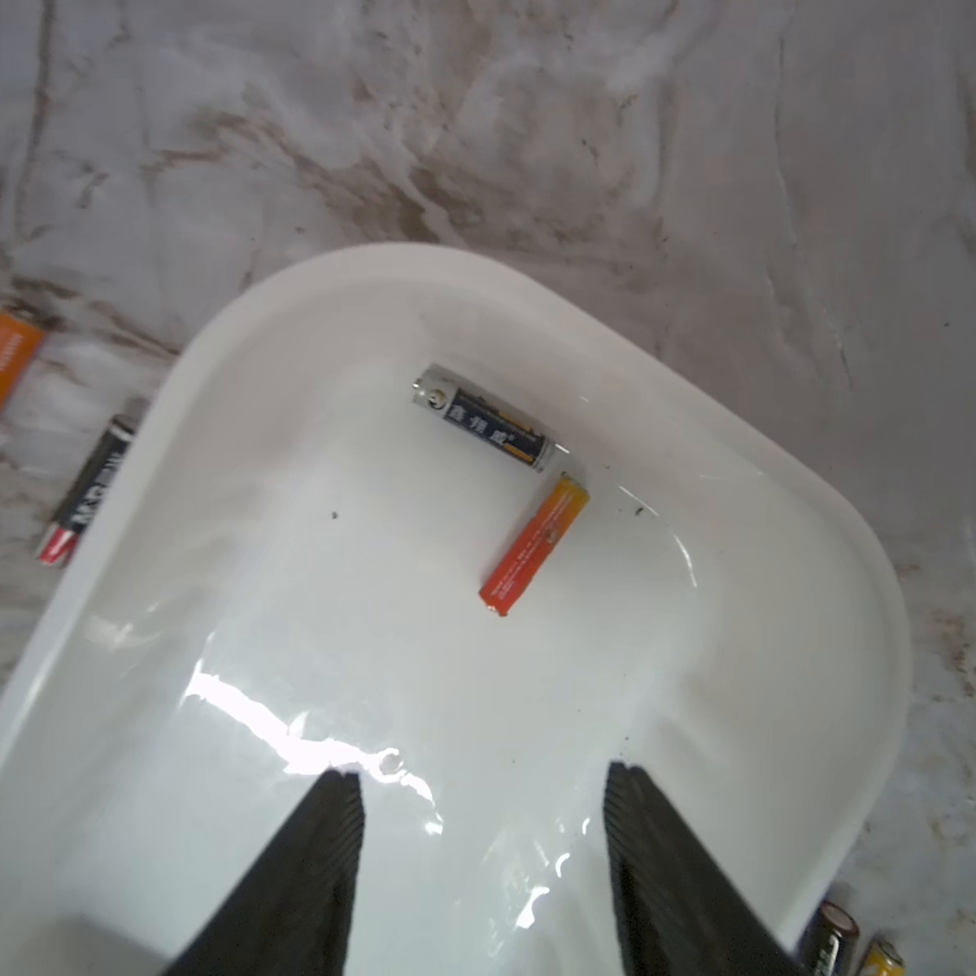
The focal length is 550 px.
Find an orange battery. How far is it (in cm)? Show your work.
Pixel: (559, 510)
Opposite edges: (489, 608), (578, 483)
Size in the image = √((578 − 489)² + (608 − 483)²) = 153 px
Physical size ≈ 4.4 cm
Distance from the camera = focal length × physical size ÷ size in the image = 550 × 4.4 ÷ 153 = 15.8 cm
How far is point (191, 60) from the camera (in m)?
0.146
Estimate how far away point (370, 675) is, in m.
0.168
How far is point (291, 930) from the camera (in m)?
0.065
